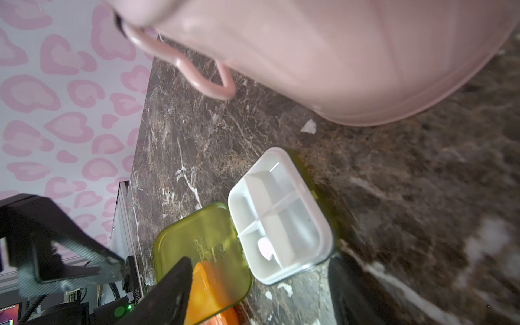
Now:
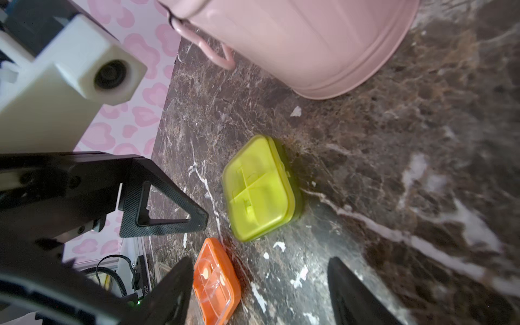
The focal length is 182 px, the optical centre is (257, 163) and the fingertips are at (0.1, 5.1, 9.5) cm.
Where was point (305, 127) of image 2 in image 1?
[321, 149]
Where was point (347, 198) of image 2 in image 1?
[378, 253]
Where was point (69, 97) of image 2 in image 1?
out of view
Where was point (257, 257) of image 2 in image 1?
[257, 293]
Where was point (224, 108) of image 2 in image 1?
[216, 107]
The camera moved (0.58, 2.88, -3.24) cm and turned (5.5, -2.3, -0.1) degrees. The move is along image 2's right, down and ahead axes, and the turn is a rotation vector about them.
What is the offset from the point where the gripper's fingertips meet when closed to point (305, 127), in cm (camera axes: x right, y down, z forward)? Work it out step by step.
Same point in image 1: (321, 149)
Lens distortion: small
Corrected for the turn = (321, 149) rotated by (-5.5, 2.3, 0.1) degrees = (329, 167)
Shift in y = 167 − 127 = 40 px
Pixels from centre = 167 − 163 = 4 px
Depth = (focal length × move down − pixels from centre × move ahead) ÷ shift = (182 × 2.88 − 4 × (-3.24)) ÷ 40 = (524.16 − (-12.96)) ÷ 40 = 537.12 ÷ 40 = 13.4 cm
Right of the camera ≈ 3.5 cm
Down from the camera ≈ -2.4 cm
From the fingertips = (right, down, depth) − fingertips = (3.5, -2.4, 13.4) − (0.1, 5.1, 9.5) = (3.4, -7.5, 3.9) cm
Would the fingertips close on that exact spot? no
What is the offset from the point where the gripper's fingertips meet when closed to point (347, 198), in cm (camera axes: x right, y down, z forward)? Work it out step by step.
Same point in image 1: (378, 253)
Lens distortion: small
Corrected for the turn = (378, 253) rotated by (-5.5, 2.3, 0.1) degrees = (396, 279)
Shift in y = 279 − 198 = 81 px
Pixels from centre = 279 − 163 = 116 px
Depth = (focal length × move down − pixels from centre × move ahead) ÷ shift = (182 × 2.88 − 116 × (-3.24)) ÷ 81 = (524.16 − (-375.84)) ÷ 81 = 900 ÷ 81 = 11.1 cm
Right of the camera ≈ 5.4 cm
Down from the camera ≈ 2.0 cm
From the fingertips = (right, down, depth) − fingertips = (5.4, 2.0, 11.1) − (0.1, 5.1, 9.5) = (5.3, -3.1, 1.6) cm
Would the fingertips close on that exact spot? no
